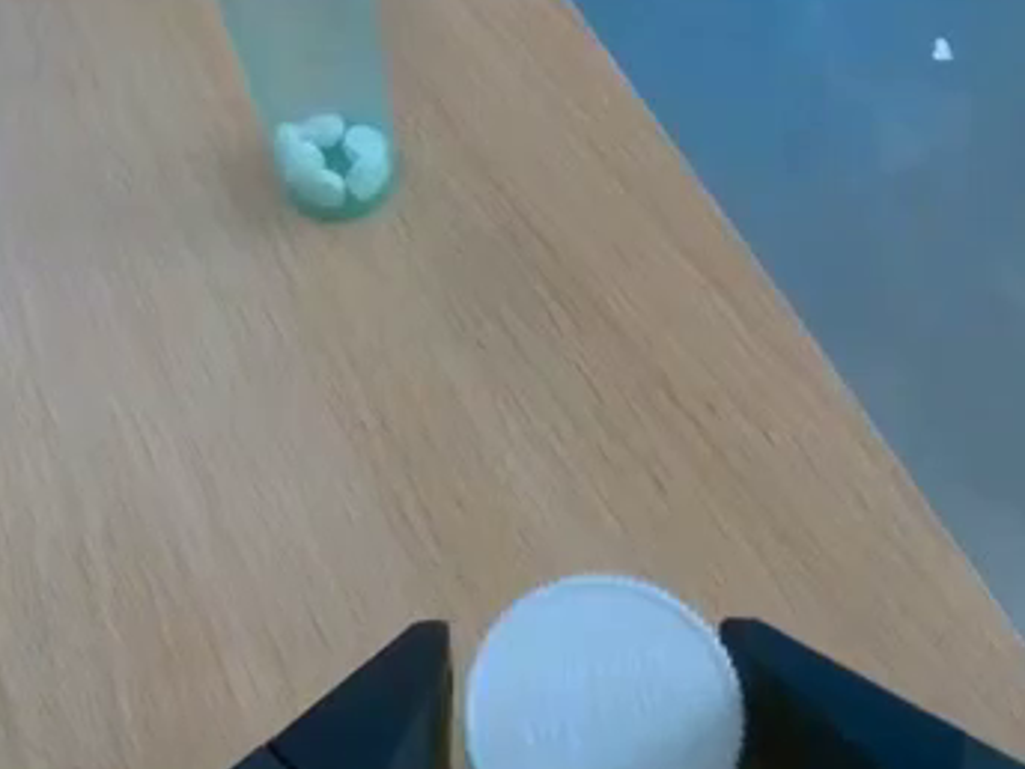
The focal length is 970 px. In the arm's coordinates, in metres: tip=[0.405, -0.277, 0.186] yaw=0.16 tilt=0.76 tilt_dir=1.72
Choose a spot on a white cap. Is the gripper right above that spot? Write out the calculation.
White cap: pixel (603, 713)
Spot straight below the gripper: (602, 656)
Error right in the picture: about -0.003 m
Error up in the picture: about -0.010 m
Picture right, in the arm's axes = (cos(yaw), sin(yaw)) = (cos(0.16), sin(0.16)) = (0.987, 0.159)
Picture up, in the arm's axes = (-sin(yaw), cos(yaw)) = (-0.159, 0.987)
Move = error right * picture right + error up * picture up = -0.003 * (0.987, 0.159) + (-0.010) * (-0.159, 0.987) = (-0.001, -0.010) m
Target = tip + move = (0.405, -0.277) + (-0.001, -0.010) = (0.404, -0.287) m
Length of the move = sqrt((-0.001)^2 + (-0.010)^2) = 0.010 m
Lined up (within 0.02 m)? 0.010 < 0.02, so yes
